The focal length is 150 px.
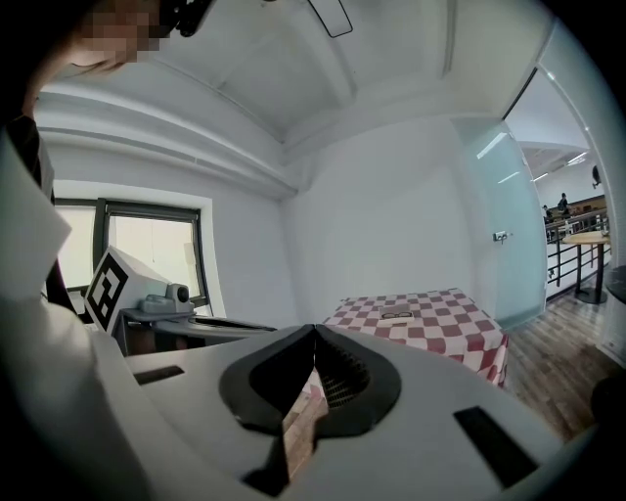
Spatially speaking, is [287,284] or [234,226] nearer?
[234,226]

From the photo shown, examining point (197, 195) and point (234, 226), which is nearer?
point (197, 195)

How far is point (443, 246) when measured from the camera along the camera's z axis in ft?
4.01

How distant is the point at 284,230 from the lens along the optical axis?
211.5 centimetres

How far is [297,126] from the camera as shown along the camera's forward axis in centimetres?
208.1

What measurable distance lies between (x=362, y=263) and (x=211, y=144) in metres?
1.85

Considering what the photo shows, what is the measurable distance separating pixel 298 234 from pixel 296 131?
1790mm

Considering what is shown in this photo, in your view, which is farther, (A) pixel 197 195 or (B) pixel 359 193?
(B) pixel 359 193

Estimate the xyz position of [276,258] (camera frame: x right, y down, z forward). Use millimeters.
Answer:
(-501, 112, 1884)

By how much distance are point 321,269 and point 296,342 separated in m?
1.79

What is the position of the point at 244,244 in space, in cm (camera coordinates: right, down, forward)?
(-74.9, -6.5, 147.3)

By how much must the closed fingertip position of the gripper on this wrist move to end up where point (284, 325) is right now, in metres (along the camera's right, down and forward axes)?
(-0.386, 0.915, 1.652)

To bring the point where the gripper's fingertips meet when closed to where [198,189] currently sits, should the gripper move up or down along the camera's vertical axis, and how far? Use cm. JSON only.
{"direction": "up", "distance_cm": 61.0}

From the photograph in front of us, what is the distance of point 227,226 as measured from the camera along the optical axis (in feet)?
4.33

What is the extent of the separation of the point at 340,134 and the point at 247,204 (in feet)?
5.14

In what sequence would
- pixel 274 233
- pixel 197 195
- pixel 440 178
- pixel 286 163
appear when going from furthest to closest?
pixel 286 163 > pixel 274 233 > pixel 440 178 > pixel 197 195

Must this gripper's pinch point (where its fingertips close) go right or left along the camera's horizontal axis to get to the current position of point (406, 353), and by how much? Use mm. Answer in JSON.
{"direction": "right", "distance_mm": 50}

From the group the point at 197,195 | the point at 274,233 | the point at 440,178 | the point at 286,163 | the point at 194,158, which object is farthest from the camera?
the point at 286,163

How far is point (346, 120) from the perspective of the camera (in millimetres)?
1684

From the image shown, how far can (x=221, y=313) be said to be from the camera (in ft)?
3.74

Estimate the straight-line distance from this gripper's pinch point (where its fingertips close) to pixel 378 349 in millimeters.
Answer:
59

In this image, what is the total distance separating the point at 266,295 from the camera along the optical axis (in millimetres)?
1620

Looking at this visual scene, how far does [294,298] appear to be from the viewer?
205.8cm

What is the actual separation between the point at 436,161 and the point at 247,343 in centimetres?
203.1

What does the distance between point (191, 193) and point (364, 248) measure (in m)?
1.81

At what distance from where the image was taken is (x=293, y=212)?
2.03 m

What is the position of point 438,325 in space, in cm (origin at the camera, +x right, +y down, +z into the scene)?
(51.4, 31.2, 46.5)
